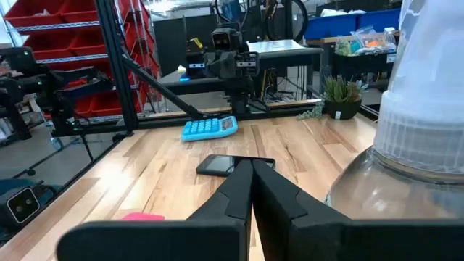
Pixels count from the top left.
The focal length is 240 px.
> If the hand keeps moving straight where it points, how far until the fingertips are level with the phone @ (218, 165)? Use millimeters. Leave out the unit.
338
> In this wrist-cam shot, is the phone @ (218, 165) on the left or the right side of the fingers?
left
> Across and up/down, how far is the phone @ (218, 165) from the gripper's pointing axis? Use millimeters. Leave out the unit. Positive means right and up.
(-37, -183)
